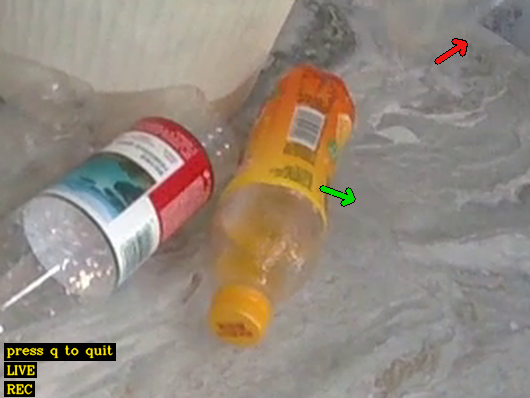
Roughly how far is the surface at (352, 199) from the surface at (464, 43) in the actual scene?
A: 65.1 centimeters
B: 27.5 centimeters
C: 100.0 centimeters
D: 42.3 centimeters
B
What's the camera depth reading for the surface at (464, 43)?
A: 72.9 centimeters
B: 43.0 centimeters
A
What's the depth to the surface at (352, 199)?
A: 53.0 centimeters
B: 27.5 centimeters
A
